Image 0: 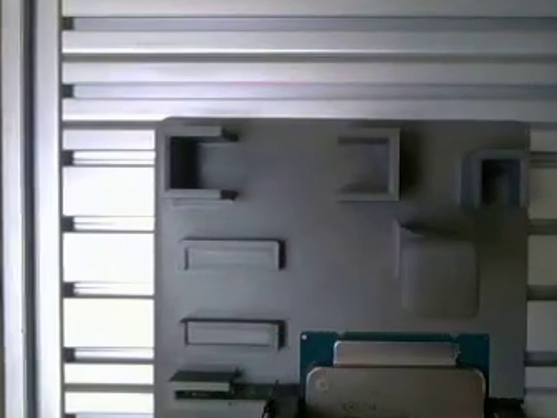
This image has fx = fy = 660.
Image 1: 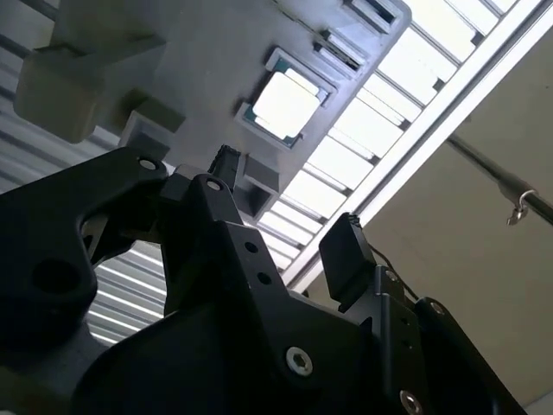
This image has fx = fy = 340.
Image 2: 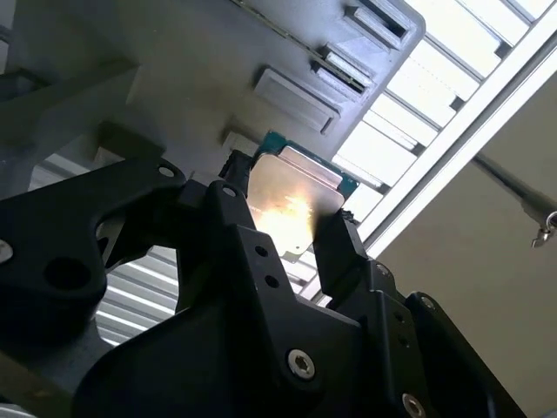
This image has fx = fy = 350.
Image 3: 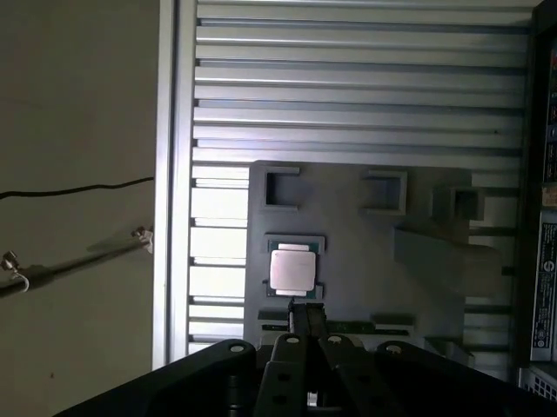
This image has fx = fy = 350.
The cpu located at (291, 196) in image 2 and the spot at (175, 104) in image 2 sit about 13.5 cm from each other.
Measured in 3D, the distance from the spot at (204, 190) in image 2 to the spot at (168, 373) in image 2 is 6.3 cm.
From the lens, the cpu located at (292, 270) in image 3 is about 32.3 cm away.
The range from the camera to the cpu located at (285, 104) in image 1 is 26.4 cm.
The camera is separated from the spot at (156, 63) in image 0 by 39.7 cm.
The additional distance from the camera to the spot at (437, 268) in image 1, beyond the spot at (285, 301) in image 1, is 140.8 cm.
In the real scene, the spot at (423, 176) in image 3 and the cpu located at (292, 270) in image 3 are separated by 15.7 cm, point to point.
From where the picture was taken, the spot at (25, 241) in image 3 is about 118.2 cm away.
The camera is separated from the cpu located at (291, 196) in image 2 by 14.2 cm.
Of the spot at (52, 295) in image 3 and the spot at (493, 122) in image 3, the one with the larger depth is the spot at (52, 295) in image 3.
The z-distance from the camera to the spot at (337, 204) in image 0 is 37.9 cm.
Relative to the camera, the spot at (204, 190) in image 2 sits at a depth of 11.1 cm.
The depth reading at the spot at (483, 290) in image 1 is 156.0 cm.
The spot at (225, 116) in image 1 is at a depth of 28.3 cm.
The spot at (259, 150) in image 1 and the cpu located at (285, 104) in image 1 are 5.0 cm apart.
